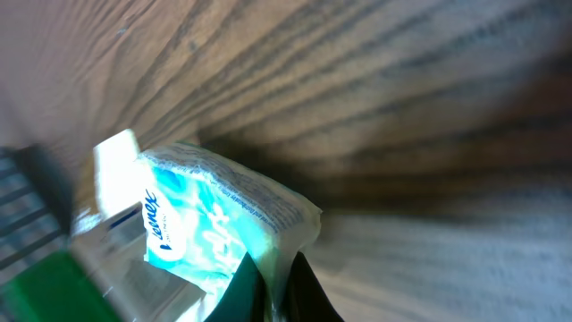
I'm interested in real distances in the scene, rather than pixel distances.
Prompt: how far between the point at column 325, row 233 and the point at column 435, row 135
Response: ~5.8 cm.

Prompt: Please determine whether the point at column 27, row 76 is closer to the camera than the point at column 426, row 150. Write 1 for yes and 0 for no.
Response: 0

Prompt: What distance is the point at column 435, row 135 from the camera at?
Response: ~6.7 cm.

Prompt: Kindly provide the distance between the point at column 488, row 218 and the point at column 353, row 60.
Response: ~5.0 cm.

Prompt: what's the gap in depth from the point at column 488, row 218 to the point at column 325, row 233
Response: ~4.1 cm.

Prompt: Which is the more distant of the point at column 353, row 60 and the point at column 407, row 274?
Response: The point at column 407, row 274.

